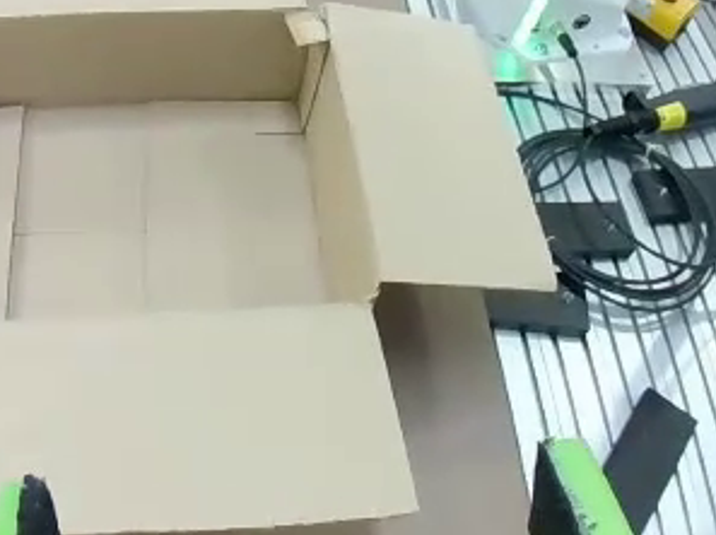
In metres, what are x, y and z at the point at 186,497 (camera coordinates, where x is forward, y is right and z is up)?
(0.392, -0.078, -0.108)

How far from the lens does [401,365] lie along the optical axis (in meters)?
0.586

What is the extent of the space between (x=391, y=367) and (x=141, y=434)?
0.215 m

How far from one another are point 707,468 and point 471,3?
0.575 meters

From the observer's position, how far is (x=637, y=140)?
0.933 metres

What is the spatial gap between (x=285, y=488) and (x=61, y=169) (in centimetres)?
33.5

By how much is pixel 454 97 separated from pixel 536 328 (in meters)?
0.278

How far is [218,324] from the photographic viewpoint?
0.461 m

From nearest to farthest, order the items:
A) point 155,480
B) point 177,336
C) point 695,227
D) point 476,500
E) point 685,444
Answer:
point 155,480 → point 177,336 → point 476,500 → point 685,444 → point 695,227

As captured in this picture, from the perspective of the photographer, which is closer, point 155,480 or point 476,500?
point 155,480

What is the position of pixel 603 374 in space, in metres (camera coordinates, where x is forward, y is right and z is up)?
(0.784, 0.229, -0.099)

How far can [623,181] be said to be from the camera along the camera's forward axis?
0.916m

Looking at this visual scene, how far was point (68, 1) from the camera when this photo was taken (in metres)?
0.579

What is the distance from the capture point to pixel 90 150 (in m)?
0.634

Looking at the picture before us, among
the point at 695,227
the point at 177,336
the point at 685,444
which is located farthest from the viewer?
the point at 695,227

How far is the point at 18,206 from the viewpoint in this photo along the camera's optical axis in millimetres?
596

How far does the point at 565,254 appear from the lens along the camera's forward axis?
32.12 inches

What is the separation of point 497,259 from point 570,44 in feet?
1.665

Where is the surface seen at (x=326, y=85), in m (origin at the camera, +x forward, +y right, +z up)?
(0.610, -0.021, 0.129)

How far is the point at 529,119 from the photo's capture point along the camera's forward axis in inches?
37.19

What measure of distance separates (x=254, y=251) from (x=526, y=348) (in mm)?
297

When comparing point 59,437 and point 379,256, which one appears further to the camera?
point 379,256

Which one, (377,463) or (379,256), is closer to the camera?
(377,463)
